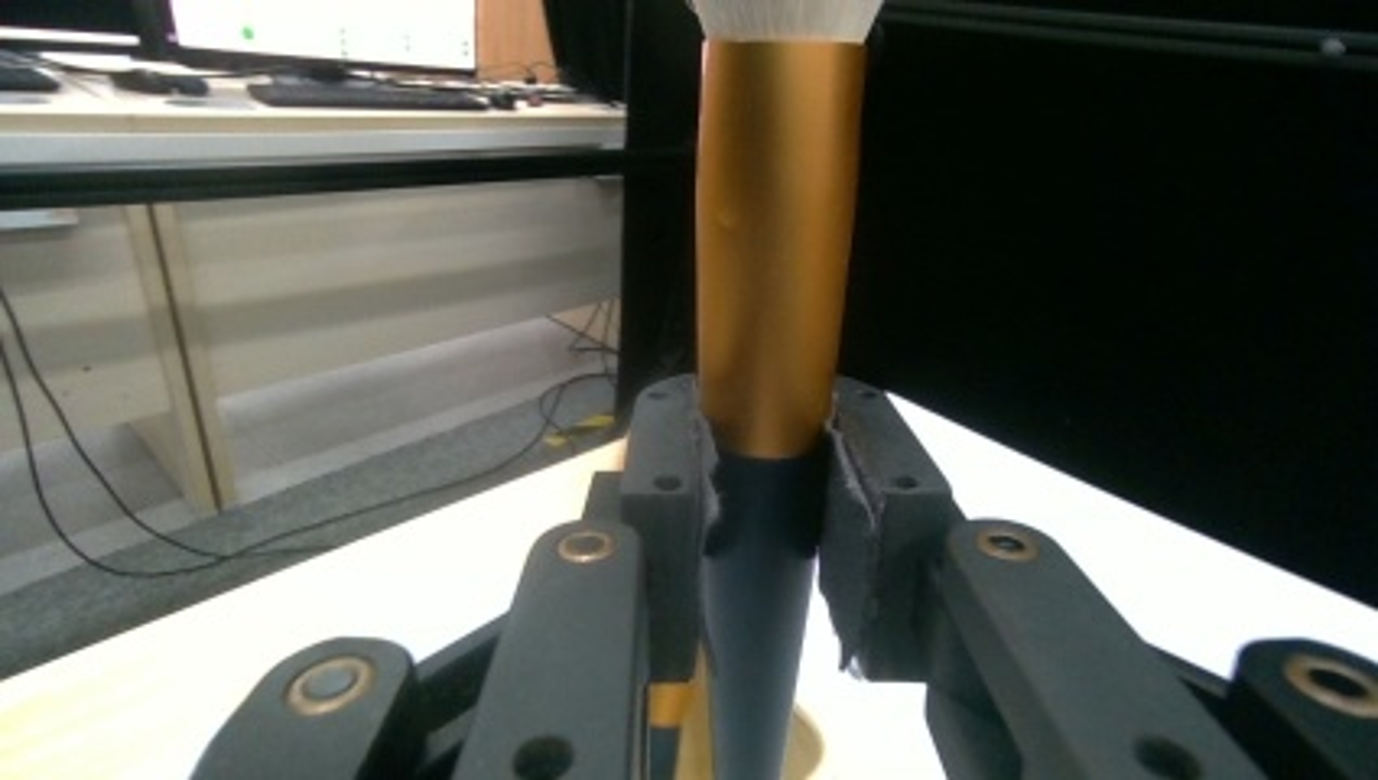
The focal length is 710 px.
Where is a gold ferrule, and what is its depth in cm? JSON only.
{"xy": [781, 86], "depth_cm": 7.6}
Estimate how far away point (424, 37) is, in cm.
157.3
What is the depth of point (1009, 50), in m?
0.81
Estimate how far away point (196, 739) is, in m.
0.29
